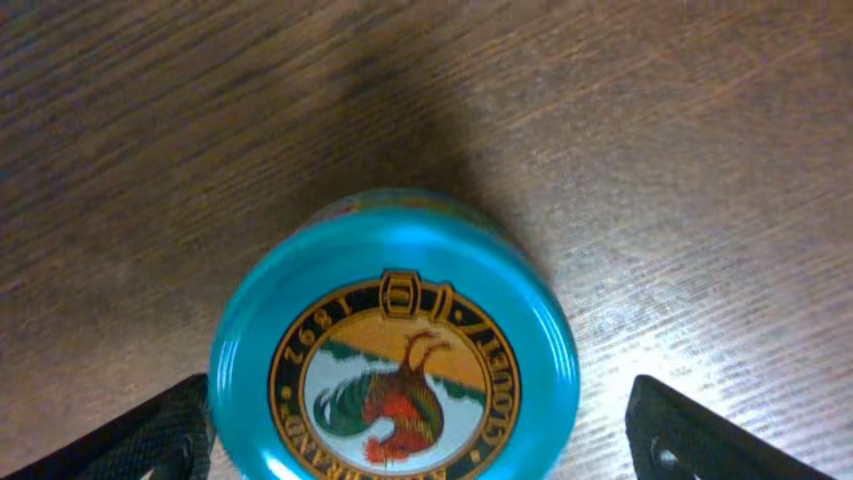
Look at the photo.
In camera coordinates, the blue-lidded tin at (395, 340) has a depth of 8 cm.
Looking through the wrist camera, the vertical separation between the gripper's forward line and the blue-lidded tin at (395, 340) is 2 cm up.
